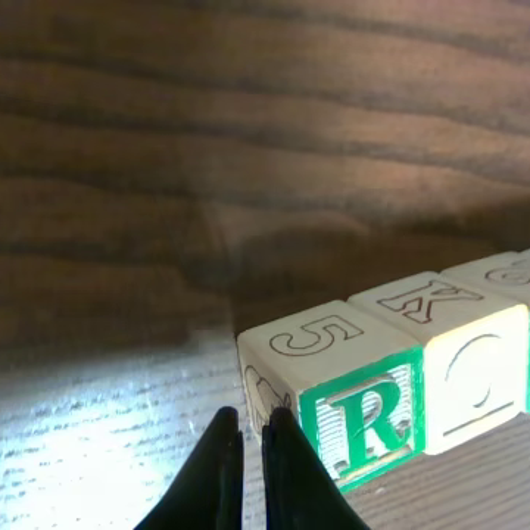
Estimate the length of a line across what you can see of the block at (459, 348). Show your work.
Real size ≈ 4.0 cm
Opposite edges: (422, 274), (499, 425)
Size in pixels = √((499 - 422)² + (425 - 274)²) = 169 px
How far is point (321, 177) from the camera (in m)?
0.114
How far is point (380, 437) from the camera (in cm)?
9.6
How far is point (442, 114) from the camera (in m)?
0.123
